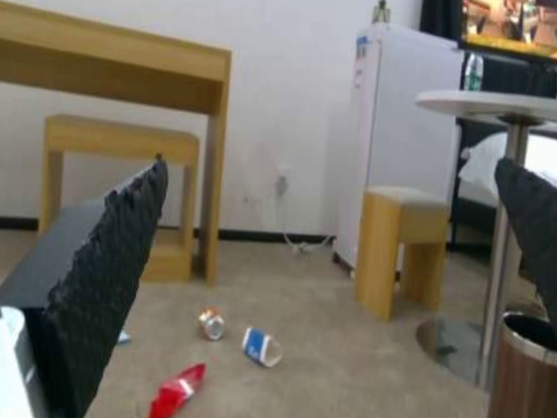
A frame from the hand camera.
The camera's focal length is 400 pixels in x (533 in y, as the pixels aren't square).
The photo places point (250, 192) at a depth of 8 feet.
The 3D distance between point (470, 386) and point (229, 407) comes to 3 feet.
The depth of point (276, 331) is 5 feet.
